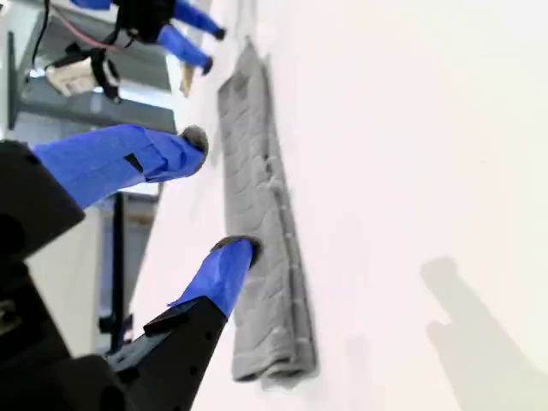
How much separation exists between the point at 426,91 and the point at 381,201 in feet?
0.218

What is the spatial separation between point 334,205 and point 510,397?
153mm

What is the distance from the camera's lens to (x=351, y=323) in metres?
0.235

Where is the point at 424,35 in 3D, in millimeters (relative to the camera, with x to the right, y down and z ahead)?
(85, -98, 224)

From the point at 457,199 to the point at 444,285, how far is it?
0.138 ft

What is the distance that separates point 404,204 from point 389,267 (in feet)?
0.120

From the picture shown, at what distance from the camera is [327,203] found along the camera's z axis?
28.2 centimetres

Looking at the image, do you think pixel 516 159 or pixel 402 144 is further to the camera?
pixel 402 144

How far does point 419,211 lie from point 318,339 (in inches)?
4.46

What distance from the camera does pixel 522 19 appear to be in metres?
0.170

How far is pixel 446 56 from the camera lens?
0.206m

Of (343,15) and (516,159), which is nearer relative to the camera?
(516,159)

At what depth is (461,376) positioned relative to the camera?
0.170 metres

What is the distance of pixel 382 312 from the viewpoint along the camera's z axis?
0.216 metres

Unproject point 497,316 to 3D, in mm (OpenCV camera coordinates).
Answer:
(92, 47, 162)

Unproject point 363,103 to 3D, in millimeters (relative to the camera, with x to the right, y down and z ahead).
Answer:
(60, -70, 266)

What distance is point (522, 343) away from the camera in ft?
0.497

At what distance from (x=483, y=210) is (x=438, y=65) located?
8.6cm

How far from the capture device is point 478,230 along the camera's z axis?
17.6 cm

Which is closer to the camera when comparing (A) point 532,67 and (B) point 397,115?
(A) point 532,67

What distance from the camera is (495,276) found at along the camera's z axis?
16.6 centimetres
